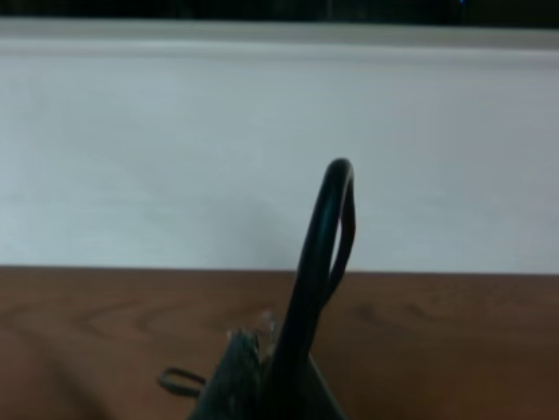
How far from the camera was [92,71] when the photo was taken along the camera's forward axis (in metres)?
0.501

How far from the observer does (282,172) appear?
1.993ft

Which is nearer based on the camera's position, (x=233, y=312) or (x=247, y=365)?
(x=247, y=365)

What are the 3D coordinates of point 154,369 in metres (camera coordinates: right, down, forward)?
(-0.169, 0.216, 0.583)

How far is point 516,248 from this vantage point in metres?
0.724

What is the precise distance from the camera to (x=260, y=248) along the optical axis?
70.1 cm

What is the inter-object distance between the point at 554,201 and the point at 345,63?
39.3 centimetres

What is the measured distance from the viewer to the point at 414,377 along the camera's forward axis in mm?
601

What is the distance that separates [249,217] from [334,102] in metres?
0.215

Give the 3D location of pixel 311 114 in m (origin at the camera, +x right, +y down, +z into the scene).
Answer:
(0.040, -0.119, 0.552)

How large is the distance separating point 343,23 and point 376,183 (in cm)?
21.7

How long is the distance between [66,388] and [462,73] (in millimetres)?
629

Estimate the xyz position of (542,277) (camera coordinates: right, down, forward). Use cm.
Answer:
(44.6, 11.4, 76.3)

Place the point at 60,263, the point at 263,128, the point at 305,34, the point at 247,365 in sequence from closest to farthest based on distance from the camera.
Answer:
1. the point at 247,365
2. the point at 305,34
3. the point at 263,128
4. the point at 60,263

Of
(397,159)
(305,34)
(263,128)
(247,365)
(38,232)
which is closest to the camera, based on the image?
(247,365)

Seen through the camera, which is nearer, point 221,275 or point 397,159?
point 397,159

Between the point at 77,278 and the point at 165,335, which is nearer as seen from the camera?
the point at 165,335

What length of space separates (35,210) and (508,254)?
2.445 ft

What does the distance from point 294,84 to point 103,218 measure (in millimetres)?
347

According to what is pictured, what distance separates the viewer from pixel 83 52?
48.7cm

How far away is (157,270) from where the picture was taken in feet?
2.359

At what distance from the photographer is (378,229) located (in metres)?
0.685

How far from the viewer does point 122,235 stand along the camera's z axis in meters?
0.670
